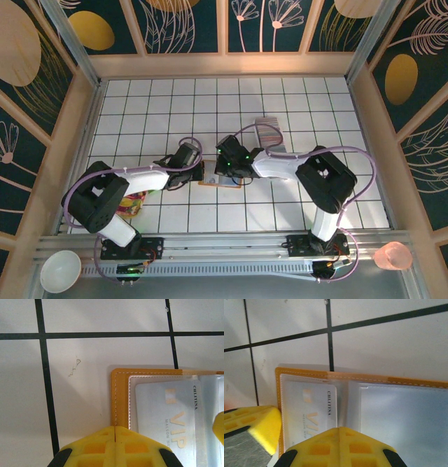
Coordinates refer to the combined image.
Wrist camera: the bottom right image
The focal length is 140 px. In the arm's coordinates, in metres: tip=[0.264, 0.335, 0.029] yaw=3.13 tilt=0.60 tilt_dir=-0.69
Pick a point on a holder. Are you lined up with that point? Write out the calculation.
Holder: pixel (364, 377)
Going straight down, the gripper lands at: (348, 426)
Offset right in the image ~ 0.013 m
Offset up in the image ~ 0.038 m
Image right, in the arm's axes = (cos(yaw), sin(yaw)) = (cos(3.13), sin(3.13)) = (-1.000, 0.012)
Image up, in the arm's axes = (-sin(yaw), cos(yaw)) = (-0.012, -1.000)
Move = offset right * image right + offset up * image up = 0.013 * (-1.000, 0.012) + 0.038 * (-0.012, -1.000) = (-0.013, -0.038) m
Target = tip + move = (0.264, 0.335) + (-0.013, -0.038) = (0.251, 0.297) m
Distance to move = sqrt((-0.013)**2 + (-0.038)**2) = 0.040 m
Lined up (within 0.02 m)? 0.040 >= 0.02, so no
